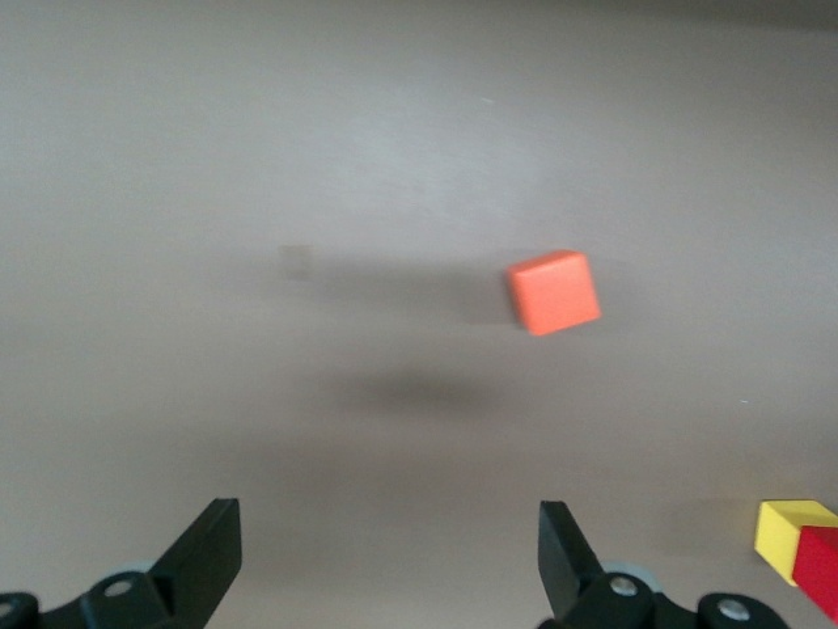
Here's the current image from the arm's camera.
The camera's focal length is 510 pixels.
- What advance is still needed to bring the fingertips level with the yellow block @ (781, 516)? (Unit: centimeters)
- 25.4 centimeters
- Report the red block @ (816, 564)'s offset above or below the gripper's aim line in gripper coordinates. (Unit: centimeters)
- Down: 14.2 centimeters
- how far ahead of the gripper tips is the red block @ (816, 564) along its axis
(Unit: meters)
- 0.208 meters
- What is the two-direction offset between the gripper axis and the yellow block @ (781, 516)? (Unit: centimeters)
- Right: 31.4 centimeters, down: 12.8 centimeters
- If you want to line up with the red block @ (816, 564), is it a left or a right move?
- Right
